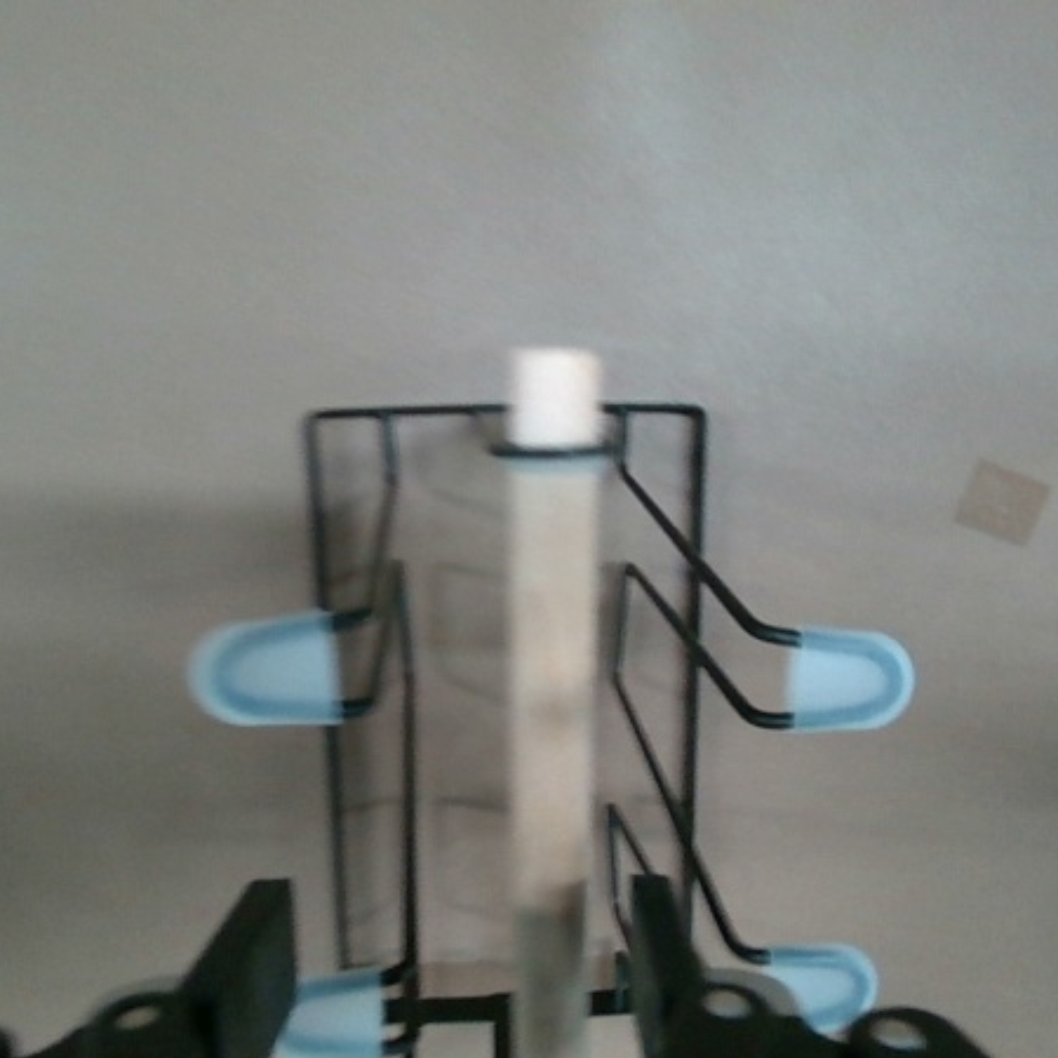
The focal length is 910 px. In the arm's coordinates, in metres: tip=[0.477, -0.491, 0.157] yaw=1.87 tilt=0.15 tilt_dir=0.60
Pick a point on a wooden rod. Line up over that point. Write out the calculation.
Wooden rod: at (553, 612)
Spot straight below the gripper: (469, 642)
Gap right in the picture ≈ 0.018 m
Gap up in the picture ≈ 0.052 m
Picture right, in the arm's axes = (cos(yaw), sin(yaw)) = (cos(1.87), sin(1.87)) = (-0.295, 0.956)
Picture up, in the arm's axes = (-sin(yaw), cos(yaw)) = (-0.956, -0.295)
Move = gap right * picture right + gap up * picture up = 0.018 * (-0.295, 0.956) + 0.052 * (-0.956, -0.295) = (-0.055, 0.002) m
Target = tip + move = (0.477, -0.491) + (-0.055, 0.002) = (0.422, -0.489) m
Distance to move = sqrt((-0.055)^2 + 0.002^2) = 0.055 m
Already lined up (within 0.02 m)? 0.055 >= 0.02, so no
